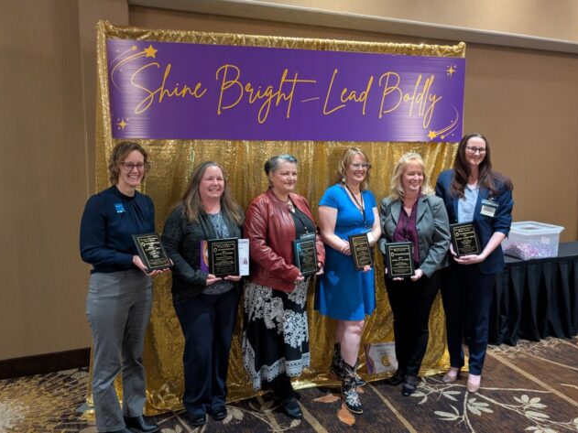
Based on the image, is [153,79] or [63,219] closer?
[153,79]

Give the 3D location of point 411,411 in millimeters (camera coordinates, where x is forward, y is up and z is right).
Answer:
(2775, -1206, 759)

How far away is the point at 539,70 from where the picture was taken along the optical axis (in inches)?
171

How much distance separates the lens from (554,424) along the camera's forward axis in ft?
8.60

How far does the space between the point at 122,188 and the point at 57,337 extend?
1673mm

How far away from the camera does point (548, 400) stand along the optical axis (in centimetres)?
288

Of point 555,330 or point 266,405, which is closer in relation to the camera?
point 266,405

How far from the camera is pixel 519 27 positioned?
4.07 meters

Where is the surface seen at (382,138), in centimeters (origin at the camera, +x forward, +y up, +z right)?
(305, 53, 63)

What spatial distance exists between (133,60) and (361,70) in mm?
1403

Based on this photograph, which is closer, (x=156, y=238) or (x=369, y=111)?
(x=156, y=238)

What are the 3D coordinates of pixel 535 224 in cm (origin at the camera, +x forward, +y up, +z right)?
(412, -8, 228)

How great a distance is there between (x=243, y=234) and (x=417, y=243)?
108cm

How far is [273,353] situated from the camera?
2667 millimetres

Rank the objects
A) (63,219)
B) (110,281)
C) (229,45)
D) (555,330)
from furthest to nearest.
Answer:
(555,330)
(63,219)
(229,45)
(110,281)

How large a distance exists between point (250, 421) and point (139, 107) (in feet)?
6.37

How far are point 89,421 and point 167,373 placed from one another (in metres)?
0.50

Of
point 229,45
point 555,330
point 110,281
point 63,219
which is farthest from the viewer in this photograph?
point 555,330

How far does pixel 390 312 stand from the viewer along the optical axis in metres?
3.29

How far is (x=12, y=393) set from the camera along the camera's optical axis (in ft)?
9.92

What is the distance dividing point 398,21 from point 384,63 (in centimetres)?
73

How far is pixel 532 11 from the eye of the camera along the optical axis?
13.5 ft

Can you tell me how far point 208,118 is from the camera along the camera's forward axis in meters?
2.71
